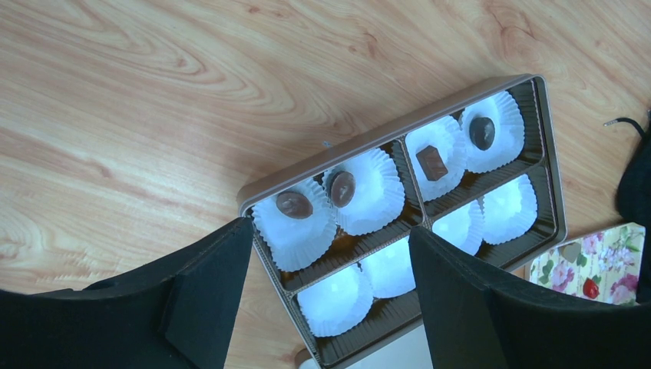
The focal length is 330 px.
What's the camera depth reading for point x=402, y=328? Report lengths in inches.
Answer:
~13.8 inches
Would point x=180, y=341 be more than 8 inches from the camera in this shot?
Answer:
no
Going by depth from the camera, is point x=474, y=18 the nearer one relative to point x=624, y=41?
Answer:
yes
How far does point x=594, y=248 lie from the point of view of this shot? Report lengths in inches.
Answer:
~18.9 inches
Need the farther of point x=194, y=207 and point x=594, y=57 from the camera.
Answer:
point x=594, y=57
